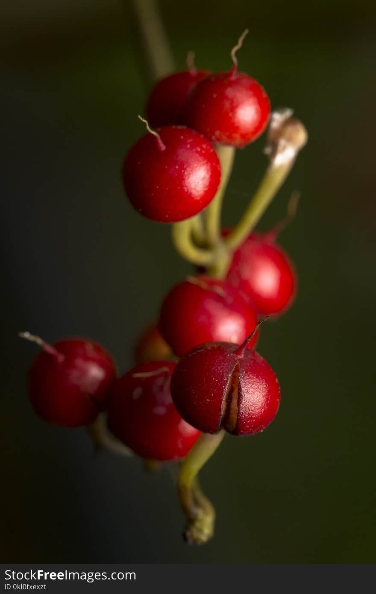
Query: Work out how far the bunch of red berries at pixel x=198, y=306 is from the camera's viewpoint. Write numbers in words.
Result: five centimetres
Query: How far back from the lens is the berry stalk at pixel x=274, y=173? Write numbers in words.
Result: six centimetres
Query: Length of the straight line joining the bunch of red berries at pixel x=198, y=306 and the spot at pixel x=214, y=394? Write numbers in words.
Result: one centimetre
